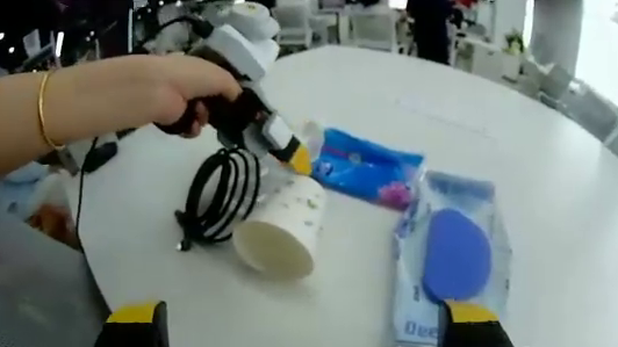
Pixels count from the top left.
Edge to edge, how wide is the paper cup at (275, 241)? Around 5.6 centimetres.
